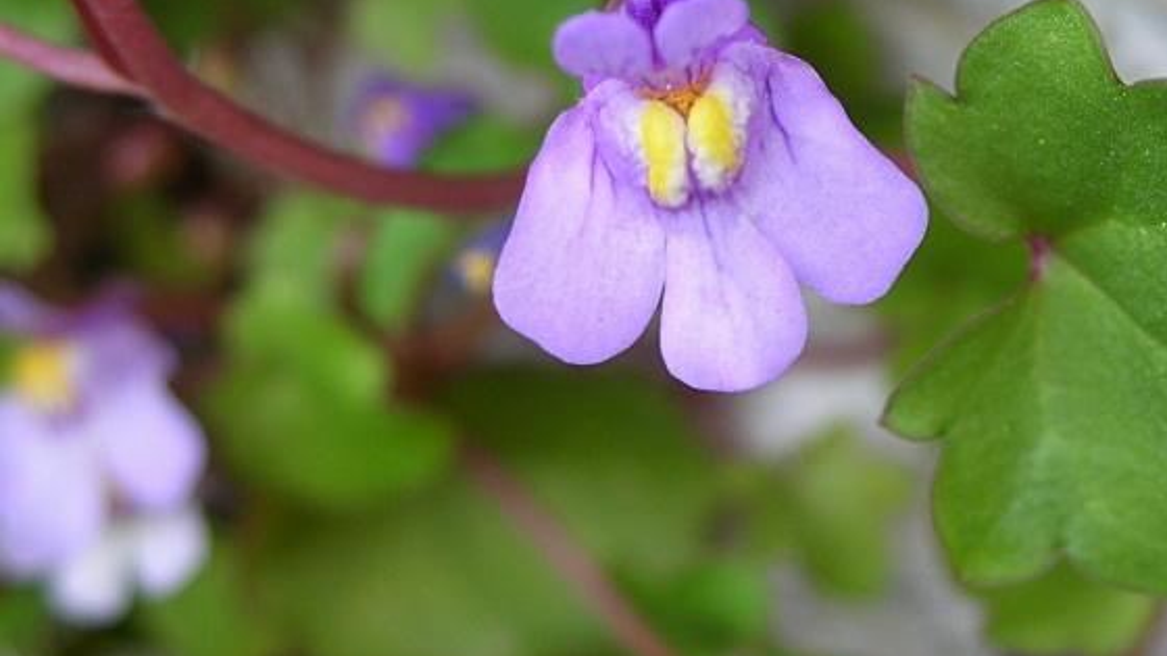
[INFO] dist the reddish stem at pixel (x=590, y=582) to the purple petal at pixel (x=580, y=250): 30 millimetres
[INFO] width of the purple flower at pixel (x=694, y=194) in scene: 11 millimetres
